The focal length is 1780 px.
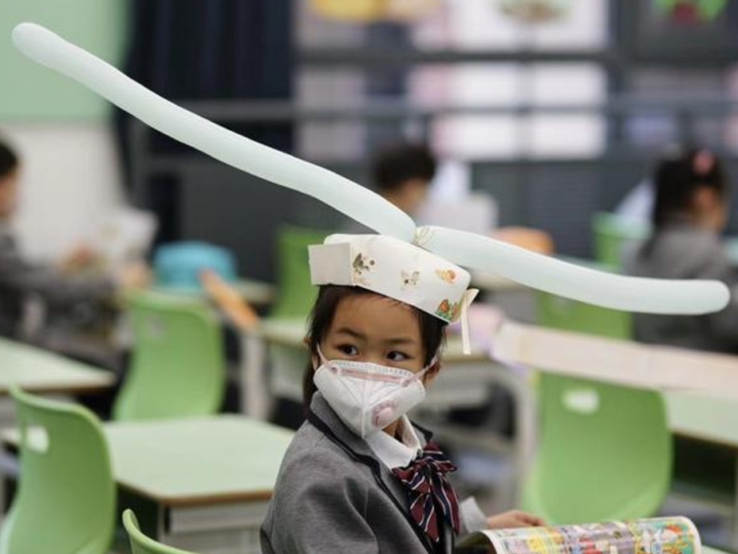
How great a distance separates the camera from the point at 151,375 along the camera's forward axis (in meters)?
4.34

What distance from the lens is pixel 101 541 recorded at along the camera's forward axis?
3.01 m

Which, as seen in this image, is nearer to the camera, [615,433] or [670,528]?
[670,528]

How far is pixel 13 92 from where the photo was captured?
24.7 ft

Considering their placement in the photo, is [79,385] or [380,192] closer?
[79,385]

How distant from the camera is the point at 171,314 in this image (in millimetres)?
4254

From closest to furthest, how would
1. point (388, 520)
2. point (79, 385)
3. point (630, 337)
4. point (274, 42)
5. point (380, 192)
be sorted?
1. point (388, 520)
2. point (79, 385)
3. point (630, 337)
4. point (380, 192)
5. point (274, 42)

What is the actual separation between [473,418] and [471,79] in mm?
2812

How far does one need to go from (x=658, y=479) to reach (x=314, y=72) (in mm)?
5326

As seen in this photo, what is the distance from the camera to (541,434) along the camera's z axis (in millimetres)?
3975

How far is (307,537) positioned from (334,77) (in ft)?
22.1

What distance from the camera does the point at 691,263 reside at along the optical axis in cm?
516

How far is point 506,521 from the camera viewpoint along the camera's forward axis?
250 centimetres

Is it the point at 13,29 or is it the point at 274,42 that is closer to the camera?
the point at 13,29

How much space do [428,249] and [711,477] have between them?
1895mm

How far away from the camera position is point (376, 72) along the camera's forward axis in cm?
878

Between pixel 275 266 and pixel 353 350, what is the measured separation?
18.8ft

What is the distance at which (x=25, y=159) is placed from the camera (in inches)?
298

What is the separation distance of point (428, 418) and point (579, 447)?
7.75 feet

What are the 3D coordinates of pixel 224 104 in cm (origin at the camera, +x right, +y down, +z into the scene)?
(-65, -77, 799)

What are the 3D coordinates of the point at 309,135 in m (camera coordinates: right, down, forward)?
(-0.28, -0.67, 8.42)

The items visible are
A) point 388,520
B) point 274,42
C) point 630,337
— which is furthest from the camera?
point 274,42

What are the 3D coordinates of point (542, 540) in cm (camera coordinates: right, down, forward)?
(22, 34, 229)
